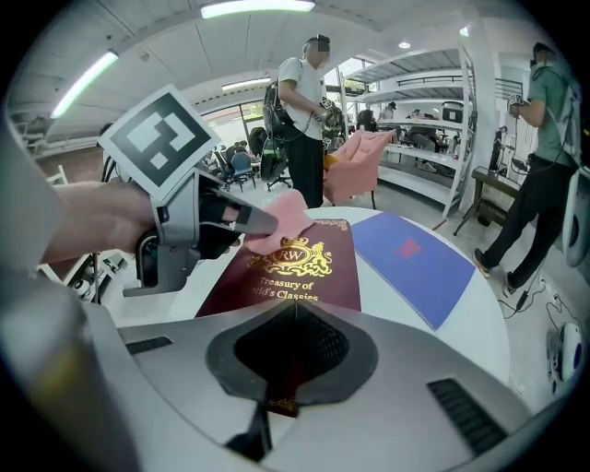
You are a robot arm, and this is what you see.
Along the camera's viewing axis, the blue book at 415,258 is 17.5 cm out.
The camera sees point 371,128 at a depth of 148.2 cm.
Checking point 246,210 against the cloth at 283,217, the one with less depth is point 246,210.
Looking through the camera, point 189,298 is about 18.7 cm away.
